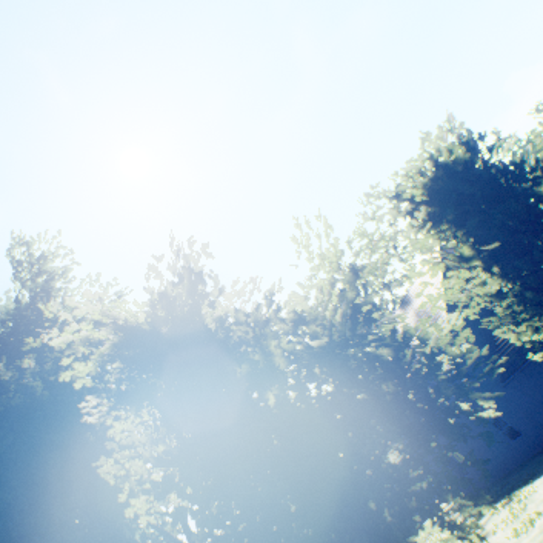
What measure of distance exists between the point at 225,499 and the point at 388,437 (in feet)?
6.10

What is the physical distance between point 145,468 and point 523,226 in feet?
23.8

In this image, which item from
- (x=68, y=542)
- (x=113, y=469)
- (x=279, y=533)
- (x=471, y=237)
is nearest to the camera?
(x=279, y=533)

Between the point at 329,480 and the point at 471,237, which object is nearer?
the point at 329,480

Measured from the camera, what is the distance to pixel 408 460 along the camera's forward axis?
17.5 feet

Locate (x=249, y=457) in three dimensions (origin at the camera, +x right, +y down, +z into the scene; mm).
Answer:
(-285, 2384, 6022)

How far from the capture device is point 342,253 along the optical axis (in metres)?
6.44

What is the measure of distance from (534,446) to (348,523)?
83.4ft

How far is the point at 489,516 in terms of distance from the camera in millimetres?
21513

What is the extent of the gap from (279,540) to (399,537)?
4.19 ft

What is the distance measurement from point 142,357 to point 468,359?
3.68 meters

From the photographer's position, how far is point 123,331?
20.7ft

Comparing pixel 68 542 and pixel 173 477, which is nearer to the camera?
pixel 173 477

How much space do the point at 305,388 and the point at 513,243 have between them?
5879 mm

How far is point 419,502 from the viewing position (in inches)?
206

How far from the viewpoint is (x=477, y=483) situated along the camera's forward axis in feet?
98.7

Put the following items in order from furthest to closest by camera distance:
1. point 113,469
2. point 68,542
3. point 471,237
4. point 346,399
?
point 68,542 > point 471,237 > point 113,469 > point 346,399

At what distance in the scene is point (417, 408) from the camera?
5874mm

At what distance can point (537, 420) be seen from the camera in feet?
85.1

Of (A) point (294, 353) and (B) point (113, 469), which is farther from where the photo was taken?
(A) point (294, 353)

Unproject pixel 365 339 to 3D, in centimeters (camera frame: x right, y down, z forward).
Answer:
(103, 83, 588)

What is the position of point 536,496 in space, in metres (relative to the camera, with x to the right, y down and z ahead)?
(9.29, 8.20, 18.52)

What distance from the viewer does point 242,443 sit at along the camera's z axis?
18.0 ft
